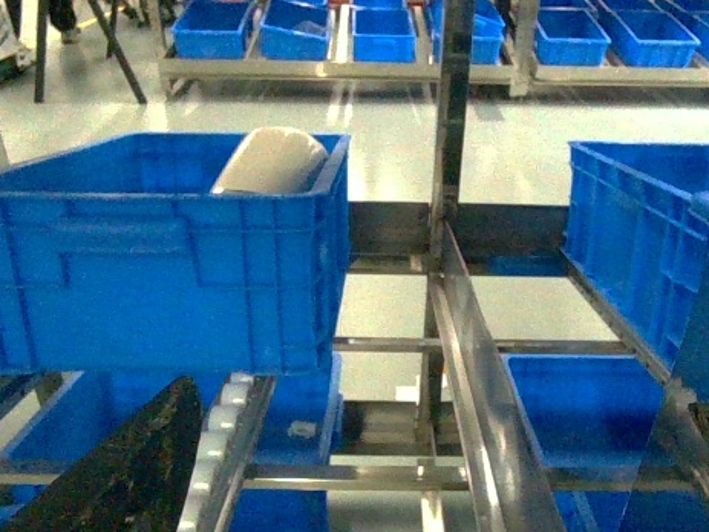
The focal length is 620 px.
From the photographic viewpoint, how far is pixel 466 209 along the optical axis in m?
0.91

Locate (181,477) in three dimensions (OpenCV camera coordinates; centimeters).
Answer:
(-2.5, 3.1, 9.4)

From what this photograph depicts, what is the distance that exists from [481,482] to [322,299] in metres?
0.21

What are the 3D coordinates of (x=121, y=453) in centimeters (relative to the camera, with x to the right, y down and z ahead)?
(-2.9, 2.4, 8.2)

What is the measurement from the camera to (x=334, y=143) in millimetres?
873

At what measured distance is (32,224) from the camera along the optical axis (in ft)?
1.69

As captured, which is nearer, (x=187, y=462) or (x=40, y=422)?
(x=187, y=462)

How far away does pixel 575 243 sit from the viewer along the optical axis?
849 mm

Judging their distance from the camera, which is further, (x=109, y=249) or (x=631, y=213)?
(x=631, y=213)

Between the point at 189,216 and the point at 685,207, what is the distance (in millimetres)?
419

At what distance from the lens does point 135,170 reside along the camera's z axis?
0.91m

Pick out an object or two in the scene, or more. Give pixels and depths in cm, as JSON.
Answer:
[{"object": "ribbed crate", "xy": [132, 261], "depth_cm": 52.1}]

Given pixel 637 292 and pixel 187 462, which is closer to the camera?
pixel 187 462

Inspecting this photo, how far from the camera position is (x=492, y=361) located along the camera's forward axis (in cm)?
51.8

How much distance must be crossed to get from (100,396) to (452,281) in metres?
0.66

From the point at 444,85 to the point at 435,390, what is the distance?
52.5 cm

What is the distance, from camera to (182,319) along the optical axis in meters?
0.54

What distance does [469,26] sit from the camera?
795 millimetres
